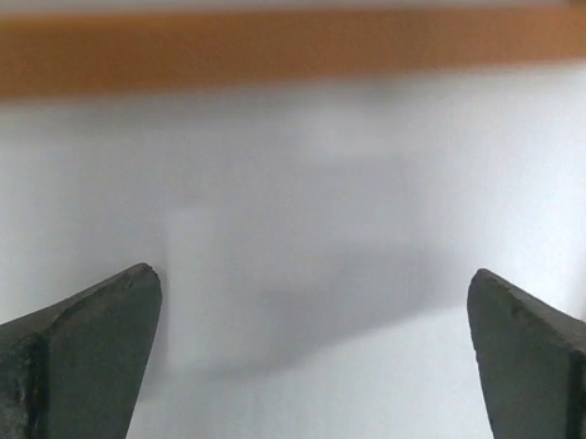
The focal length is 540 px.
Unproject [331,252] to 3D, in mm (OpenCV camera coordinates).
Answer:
(12, 10, 168)

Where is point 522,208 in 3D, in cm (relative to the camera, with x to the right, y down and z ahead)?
(8.3, -0.4, 19.0)

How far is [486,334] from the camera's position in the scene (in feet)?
0.419

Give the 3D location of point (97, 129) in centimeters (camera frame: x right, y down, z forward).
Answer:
(-5.1, -2.4, 14.6)

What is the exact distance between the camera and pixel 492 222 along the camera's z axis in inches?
7.34

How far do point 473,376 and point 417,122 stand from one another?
0.300 feet

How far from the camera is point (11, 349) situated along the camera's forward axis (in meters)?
0.091

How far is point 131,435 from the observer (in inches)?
6.03

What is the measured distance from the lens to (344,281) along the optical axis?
6.70 inches

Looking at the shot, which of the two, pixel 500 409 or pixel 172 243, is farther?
pixel 172 243

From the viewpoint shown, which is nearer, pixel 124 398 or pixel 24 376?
pixel 24 376

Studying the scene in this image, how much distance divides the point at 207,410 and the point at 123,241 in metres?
0.055

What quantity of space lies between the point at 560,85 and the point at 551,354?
5.42 inches

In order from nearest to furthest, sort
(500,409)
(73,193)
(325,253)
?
(500,409)
(73,193)
(325,253)

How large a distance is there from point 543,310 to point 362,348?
7.6 cm

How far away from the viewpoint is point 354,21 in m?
0.142

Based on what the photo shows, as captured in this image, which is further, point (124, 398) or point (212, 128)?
point (212, 128)

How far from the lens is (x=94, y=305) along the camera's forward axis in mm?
114

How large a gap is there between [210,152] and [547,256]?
0.423 ft

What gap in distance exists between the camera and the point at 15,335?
0.319 ft

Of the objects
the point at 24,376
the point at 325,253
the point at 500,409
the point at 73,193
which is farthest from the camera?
the point at 325,253

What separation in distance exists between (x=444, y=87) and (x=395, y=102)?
1.9cm

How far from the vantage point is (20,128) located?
14.0cm
